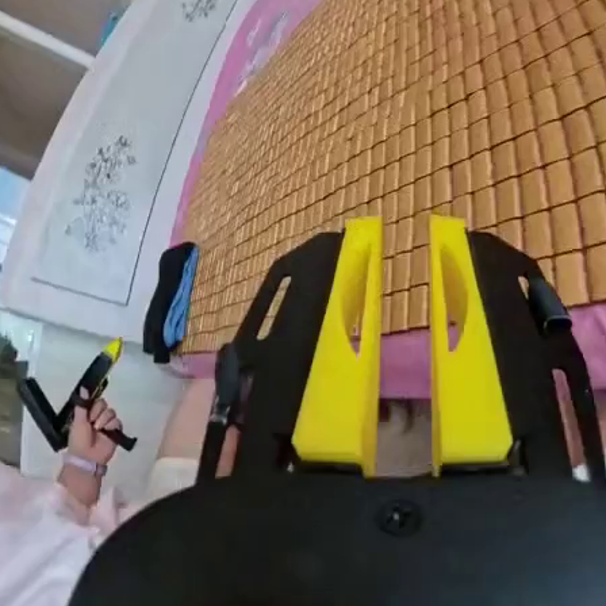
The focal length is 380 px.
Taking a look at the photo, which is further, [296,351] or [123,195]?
[123,195]

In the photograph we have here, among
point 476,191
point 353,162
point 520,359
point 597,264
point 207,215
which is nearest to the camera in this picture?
point 520,359

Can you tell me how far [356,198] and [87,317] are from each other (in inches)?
41.25

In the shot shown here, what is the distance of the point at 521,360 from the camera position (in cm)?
6.8

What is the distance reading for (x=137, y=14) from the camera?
48.04 inches

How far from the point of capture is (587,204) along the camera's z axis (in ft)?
0.685

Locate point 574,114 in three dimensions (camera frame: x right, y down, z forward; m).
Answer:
(0.210, -0.143, 0.219)

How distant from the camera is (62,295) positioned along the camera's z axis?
112.3 cm

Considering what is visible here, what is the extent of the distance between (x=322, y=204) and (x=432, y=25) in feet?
0.968

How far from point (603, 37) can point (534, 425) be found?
13.43 inches

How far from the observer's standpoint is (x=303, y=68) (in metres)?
0.710

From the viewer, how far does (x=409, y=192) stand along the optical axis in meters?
0.373

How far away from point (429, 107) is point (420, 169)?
0.082 m

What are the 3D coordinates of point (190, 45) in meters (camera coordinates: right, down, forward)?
(-0.524, -1.006, 1.315)

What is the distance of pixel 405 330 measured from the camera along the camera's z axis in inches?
13.55

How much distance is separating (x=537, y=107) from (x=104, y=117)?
1.400 meters

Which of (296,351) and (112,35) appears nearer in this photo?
(296,351)

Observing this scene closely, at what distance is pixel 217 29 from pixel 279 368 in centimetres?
177.9

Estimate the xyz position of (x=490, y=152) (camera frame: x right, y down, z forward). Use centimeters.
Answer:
(16.6, -13.3, 29.2)

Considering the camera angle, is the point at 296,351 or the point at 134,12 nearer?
the point at 296,351

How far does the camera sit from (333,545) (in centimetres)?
5.0

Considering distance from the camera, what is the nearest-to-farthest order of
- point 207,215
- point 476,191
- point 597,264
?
point 597,264 → point 476,191 → point 207,215

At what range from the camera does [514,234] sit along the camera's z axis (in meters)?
0.261
